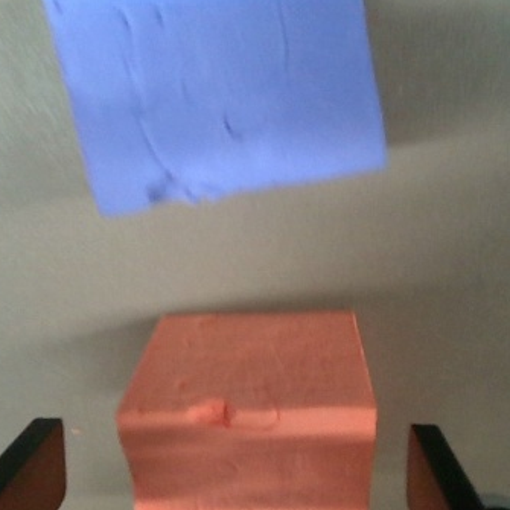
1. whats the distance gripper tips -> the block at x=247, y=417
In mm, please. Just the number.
35
